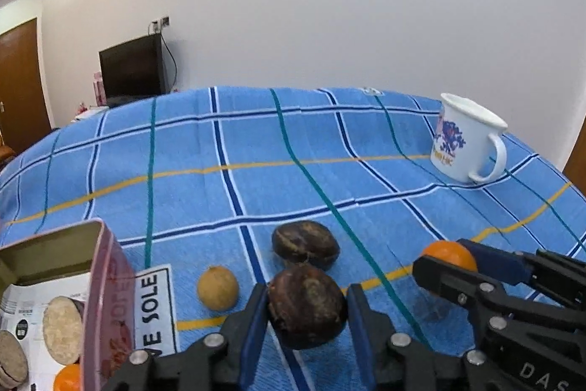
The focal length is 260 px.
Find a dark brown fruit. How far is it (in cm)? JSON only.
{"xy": [307, 307], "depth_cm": 10.3}
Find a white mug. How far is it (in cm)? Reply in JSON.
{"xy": [469, 139], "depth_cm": 24.9}
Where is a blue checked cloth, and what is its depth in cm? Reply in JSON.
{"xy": [298, 140], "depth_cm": 29.0}
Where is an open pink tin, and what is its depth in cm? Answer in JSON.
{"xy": [101, 275], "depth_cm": 10.2}
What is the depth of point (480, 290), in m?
0.089
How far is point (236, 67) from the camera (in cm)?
118.1
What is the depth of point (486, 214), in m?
0.235
